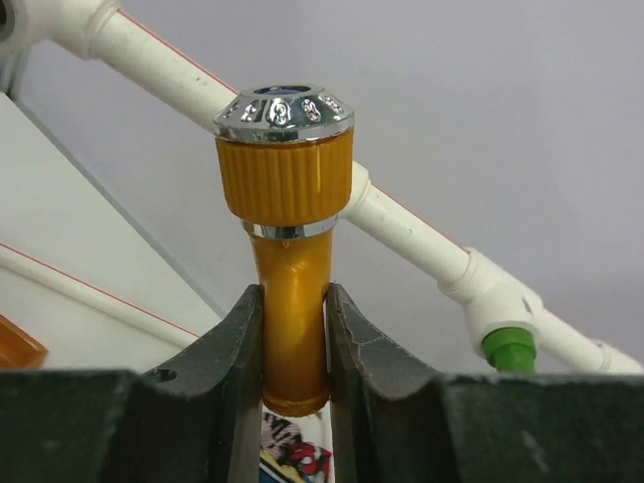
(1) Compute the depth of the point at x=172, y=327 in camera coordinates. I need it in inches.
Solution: 21.8 in.
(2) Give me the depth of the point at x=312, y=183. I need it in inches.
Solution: 4.2 in.
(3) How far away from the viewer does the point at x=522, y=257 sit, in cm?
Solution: 50.8 cm.
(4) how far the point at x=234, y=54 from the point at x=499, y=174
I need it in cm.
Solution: 36.4 cm.
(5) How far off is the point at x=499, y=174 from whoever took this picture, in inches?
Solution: 19.4 in.
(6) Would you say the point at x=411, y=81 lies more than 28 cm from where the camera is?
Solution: Yes.
